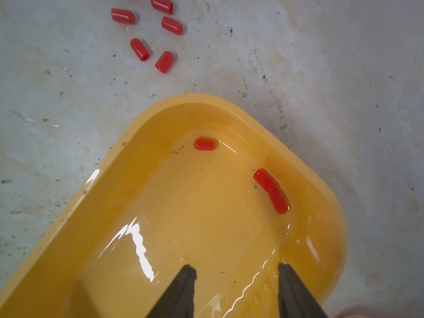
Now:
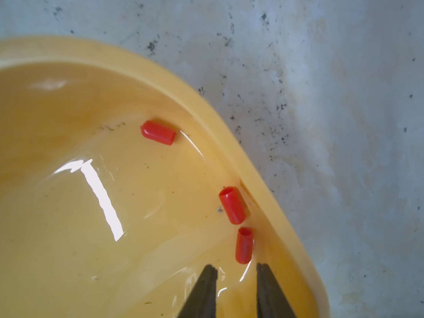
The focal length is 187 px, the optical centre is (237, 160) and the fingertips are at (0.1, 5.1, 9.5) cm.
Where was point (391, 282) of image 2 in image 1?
[410, 261]
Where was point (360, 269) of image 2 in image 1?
[376, 248]
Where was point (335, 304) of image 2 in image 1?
[361, 285]
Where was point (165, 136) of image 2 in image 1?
[208, 146]
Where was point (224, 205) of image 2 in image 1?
[258, 181]
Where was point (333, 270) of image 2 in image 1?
[351, 250]
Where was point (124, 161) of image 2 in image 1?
[187, 170]
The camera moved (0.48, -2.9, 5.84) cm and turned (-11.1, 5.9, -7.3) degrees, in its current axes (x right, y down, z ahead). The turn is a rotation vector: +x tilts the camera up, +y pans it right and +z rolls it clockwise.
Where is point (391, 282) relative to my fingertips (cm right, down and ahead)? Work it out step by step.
Same point in image 1: (410, 261)
Lens distortion: small
Without the rotation = (410, 261) rotated by (11.1, -5.9, 7.3) degrees = (356, 229)
Shift in y = 229 − 282 = -53 px
Pixels from centre = 229 − 160 = 69 px
Depth = (focal length × move down − pixels from centre × move ahead) / shift = (187 × (-2.9) − 69 × 5.84) / (-53) = (-542.3 − 402.96) / (-53) = -945.26 / (-53) = 17.8 cm
Right of the camera ≈ 14.8 cm
Down from the camera ≈ 10.8 cm
Offset = (right, down, depth) − fingertips = (14.8, 10.8, 17.8) − (0.1, 5.1, 9.5) = (14.7, 5.7, 8.3) cm
Between the fingers? no
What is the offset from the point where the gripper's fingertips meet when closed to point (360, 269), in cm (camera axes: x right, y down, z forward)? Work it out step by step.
Same point in image 1: (376, 248)
Lens distortion: small
Without the rotation = (376, 248) rotated by (11.1, -5.9, 7.3) degrees = (331, 216)
Shift in y = 216 − 269 = -53 px
Pixels from centre = 216 − 160 = 56 px
Depth = (focal length × move down − pixels from centre × move ahead) / shift = (187 × (-2.9) − 56 × 5.84) / (-53) = (-542.3 − 327.04) / (-53) = -869.34 / (-53) = 16.4 cm
Right of the camera ≈ 10.8 cm
Down from the camera ≈ 8.8 cm
Offset = (right, down, depth) − fingertips = (10.8, 8.8, 16.4) − (0.1, 5.1, 9.5) = (10.7, 3.7, 6.9) cm
Between the fingers? no
